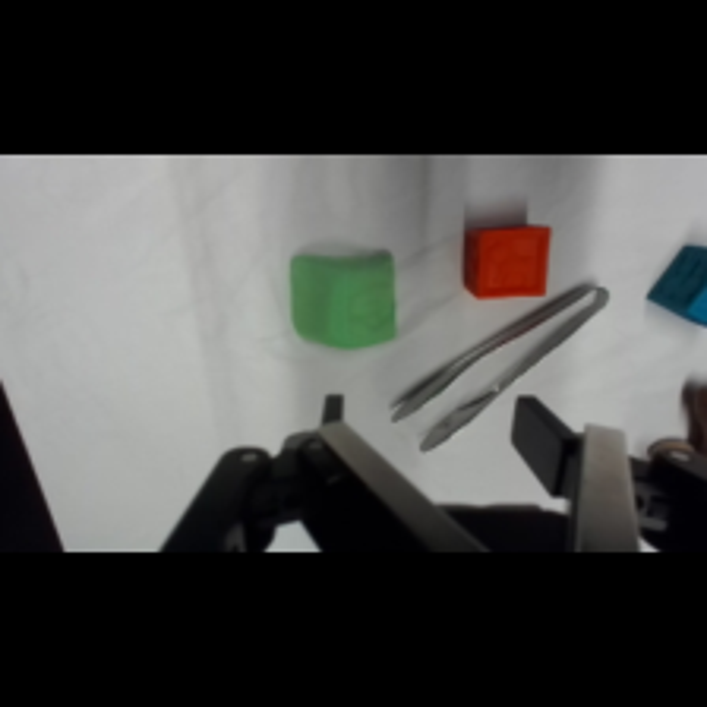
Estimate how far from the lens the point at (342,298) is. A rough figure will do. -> 331 millimeters.
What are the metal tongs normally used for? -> Gripping and picking things up
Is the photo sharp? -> No, the photo is rather soft and blurry.
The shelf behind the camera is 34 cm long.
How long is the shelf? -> The shelf is 34 cm long.
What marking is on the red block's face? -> It has a square outline near the edges of its face.
